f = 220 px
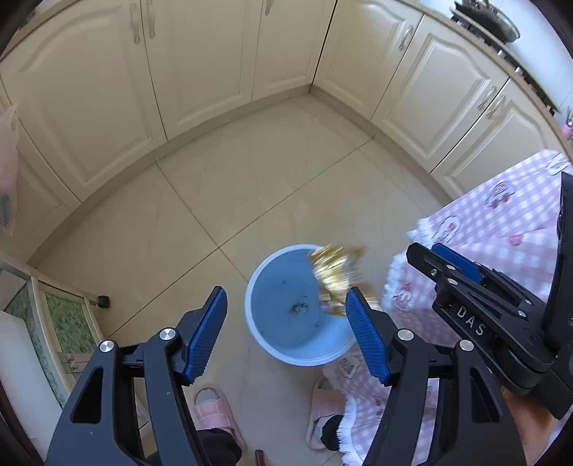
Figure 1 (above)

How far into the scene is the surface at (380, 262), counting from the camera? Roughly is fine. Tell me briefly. Its depth is about 78 cm.
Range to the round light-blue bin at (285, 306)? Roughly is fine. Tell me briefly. That's 64 cm.
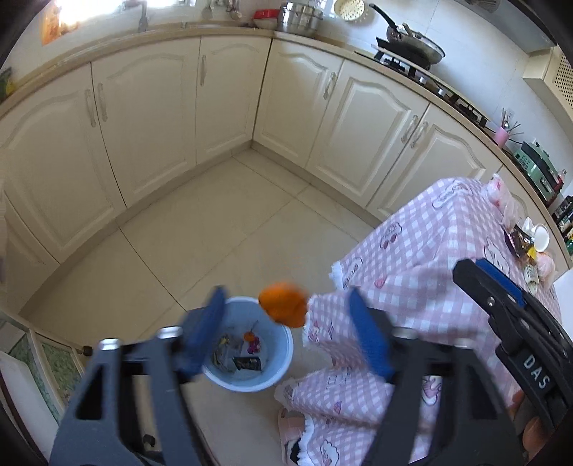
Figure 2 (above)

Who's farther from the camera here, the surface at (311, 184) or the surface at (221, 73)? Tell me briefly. The surface at (311, 184).
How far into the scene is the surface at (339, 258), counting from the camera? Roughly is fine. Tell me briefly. 102 cm or so.
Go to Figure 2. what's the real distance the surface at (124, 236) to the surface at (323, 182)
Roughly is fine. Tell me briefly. ~107 cm
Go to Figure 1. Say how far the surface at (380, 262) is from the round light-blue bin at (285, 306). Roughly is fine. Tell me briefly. I'd say 39 cm.
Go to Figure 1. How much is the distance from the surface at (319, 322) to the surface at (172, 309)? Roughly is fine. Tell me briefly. Looks like 45 cm.
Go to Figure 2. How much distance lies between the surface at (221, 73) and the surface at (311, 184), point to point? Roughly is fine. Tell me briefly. They're about 80 cm apart.
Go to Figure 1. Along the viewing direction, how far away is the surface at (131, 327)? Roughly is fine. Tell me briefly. 55 cm.
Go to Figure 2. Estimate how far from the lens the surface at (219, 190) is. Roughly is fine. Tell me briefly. I'd say 110 cm.
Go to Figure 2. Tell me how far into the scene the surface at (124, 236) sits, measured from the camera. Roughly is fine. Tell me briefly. It's about 81 cm away.
